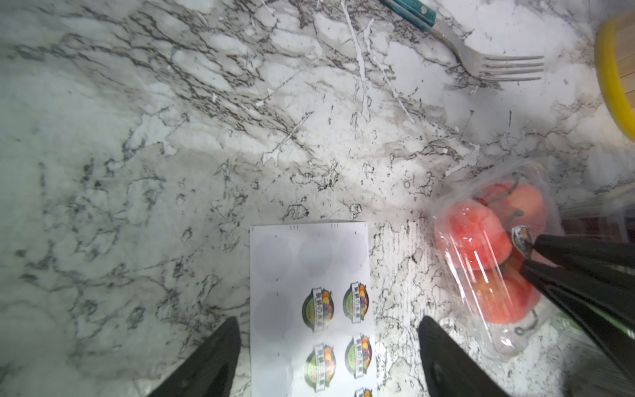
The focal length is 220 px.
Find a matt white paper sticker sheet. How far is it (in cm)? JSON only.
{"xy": [312, 343], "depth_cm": 12.6}
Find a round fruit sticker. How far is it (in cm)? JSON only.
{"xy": [318, 308], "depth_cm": 12.9}
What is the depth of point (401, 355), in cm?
14.3
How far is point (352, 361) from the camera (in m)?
0.132
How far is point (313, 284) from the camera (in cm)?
12.9
